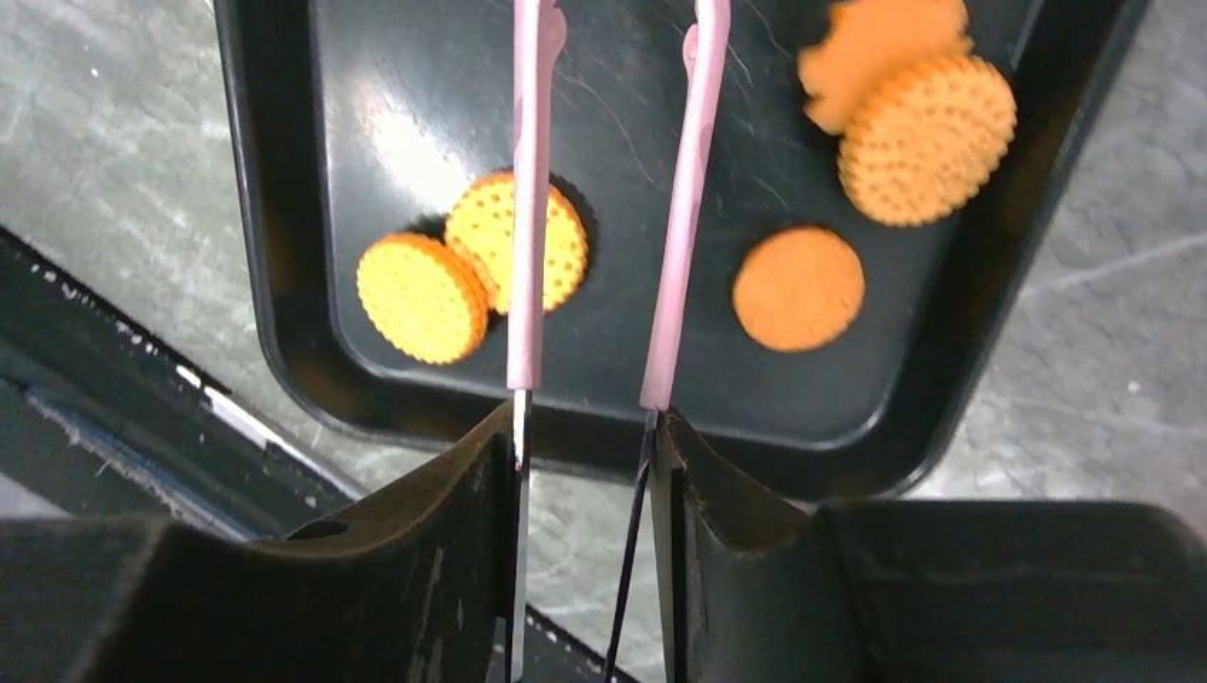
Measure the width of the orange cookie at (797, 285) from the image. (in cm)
around 4.3 cm
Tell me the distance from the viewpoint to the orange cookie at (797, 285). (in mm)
around 204 mm
